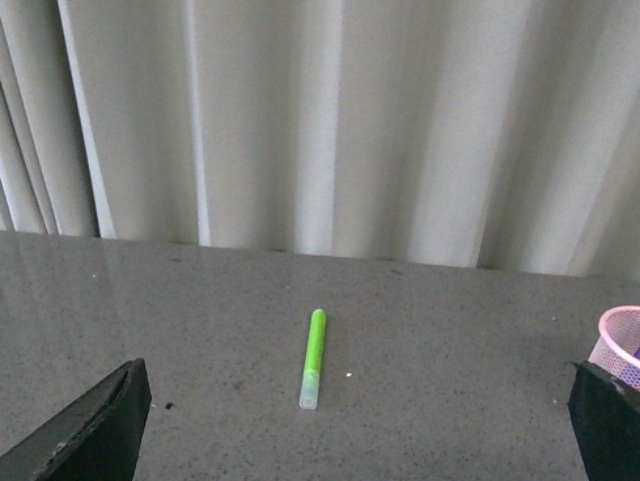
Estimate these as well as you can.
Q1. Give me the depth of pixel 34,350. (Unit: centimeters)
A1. approximately 49.2 cm

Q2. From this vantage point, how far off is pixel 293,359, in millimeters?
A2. approximately 504 mm

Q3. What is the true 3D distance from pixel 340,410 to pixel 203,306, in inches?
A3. approximately 8.2 in

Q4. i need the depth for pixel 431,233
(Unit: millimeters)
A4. approximately 677 mm

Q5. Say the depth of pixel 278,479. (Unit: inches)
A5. approximately 15.0 in

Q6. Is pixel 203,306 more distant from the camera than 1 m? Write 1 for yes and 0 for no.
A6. 0

